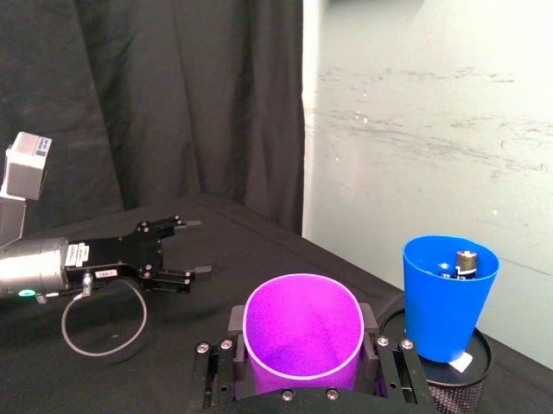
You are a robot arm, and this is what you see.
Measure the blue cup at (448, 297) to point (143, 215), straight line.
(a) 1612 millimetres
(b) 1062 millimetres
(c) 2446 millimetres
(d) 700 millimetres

(d) 700 millimetres

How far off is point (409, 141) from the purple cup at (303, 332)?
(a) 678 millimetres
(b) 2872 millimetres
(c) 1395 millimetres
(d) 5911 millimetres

(a) 678 millimetres

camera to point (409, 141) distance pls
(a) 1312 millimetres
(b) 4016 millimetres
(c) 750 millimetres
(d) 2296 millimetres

(c) 750 millimetres

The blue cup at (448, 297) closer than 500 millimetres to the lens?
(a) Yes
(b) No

(a) Yes

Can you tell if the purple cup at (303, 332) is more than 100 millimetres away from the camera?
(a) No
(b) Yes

(b) Yes

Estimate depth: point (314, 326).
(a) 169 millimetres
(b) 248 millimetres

(a) 169 millimetres

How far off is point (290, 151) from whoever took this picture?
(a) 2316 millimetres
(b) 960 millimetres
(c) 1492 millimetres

(b) 960 millimetres

